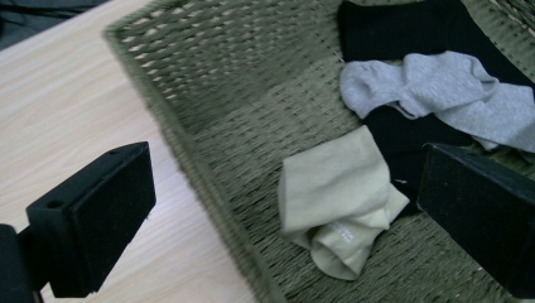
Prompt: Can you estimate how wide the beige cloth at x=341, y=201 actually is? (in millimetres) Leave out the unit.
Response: 93

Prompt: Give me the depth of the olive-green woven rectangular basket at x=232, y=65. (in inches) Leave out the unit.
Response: 11.1

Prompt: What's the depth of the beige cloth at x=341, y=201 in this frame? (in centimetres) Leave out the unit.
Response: 21.5

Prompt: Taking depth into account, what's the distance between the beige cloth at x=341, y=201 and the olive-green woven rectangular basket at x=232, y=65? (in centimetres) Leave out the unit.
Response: 17.3

